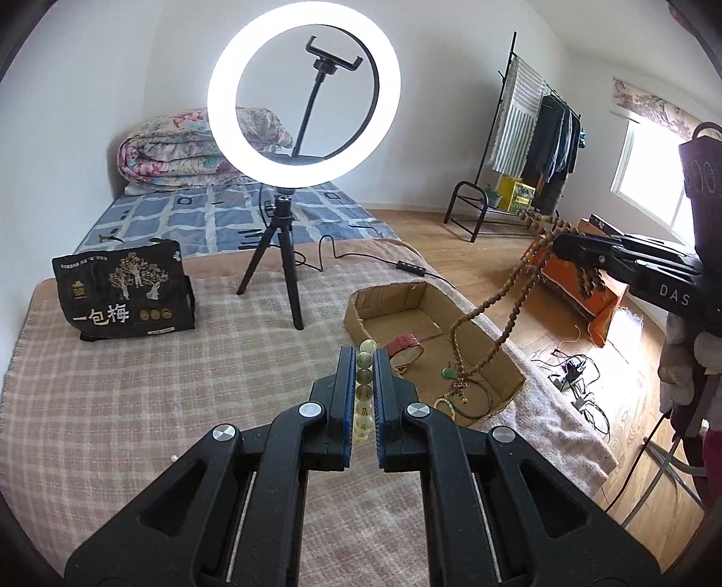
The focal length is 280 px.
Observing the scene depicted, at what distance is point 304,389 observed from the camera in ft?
1.109

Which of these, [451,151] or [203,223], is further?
[451,151]

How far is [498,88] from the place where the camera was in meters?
1.727

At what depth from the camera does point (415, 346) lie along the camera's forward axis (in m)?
0.367

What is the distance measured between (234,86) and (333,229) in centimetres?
58.4

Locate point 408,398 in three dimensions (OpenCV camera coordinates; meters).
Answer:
(0.016, 0.039, 0.088)

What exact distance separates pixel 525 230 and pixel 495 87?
1.527m

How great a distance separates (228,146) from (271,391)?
0.990 ft

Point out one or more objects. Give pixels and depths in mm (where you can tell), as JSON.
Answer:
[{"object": "necklace", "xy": [506, 325]}, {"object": "tripod", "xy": [289, 253], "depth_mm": 406}, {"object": "pale bead bracelet", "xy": [364, 389]}, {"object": "black snack bag", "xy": [124, 294], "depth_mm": 292}, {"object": "clothes rack", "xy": [533, 149], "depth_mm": 1757}, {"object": "red watch strap", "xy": [406, 346], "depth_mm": 357}]

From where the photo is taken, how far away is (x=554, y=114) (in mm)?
1520

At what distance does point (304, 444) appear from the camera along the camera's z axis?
68 millimetres

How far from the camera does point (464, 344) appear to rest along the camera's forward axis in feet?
1.424

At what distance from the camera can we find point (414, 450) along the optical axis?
0.068m

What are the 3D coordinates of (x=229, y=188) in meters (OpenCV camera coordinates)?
(-0.523, -0.382, 0.970)

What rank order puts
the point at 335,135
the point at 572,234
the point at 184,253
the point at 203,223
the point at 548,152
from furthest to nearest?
1. the point at 548,152
2. the point at 335,135
3. the point at 203,223
4. the point at 184,253
5. the point at 572,234

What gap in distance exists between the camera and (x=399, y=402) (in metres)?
0.086

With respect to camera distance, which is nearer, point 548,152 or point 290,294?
point 290,294

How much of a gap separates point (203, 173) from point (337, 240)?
27.31 inches
